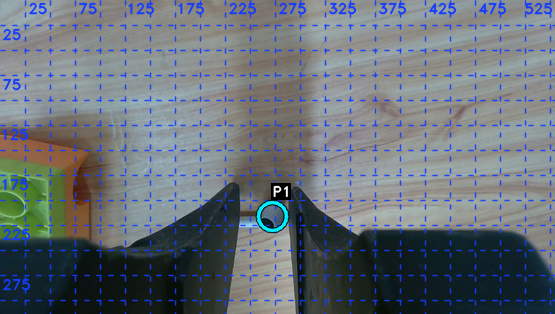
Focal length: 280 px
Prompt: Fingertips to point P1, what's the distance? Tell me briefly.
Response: Distance is 15mm.

